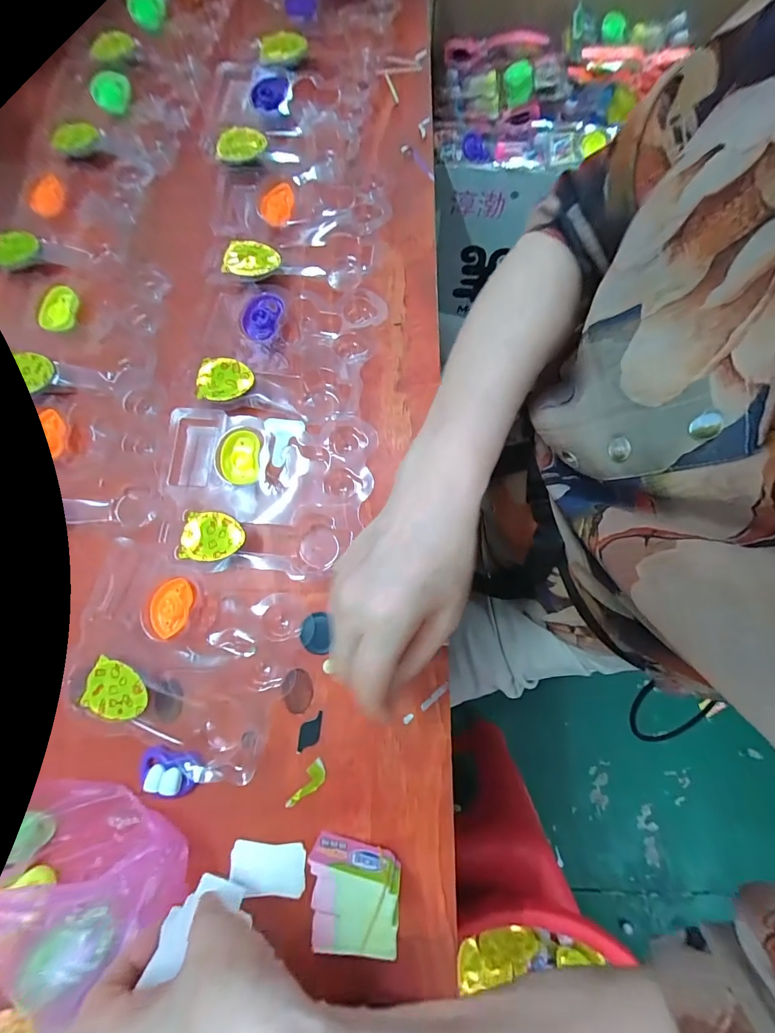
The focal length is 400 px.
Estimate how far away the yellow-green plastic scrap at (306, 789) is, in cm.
29.4
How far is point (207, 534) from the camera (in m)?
0.318
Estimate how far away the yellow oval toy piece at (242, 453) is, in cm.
33.9
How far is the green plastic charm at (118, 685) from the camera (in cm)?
30.1
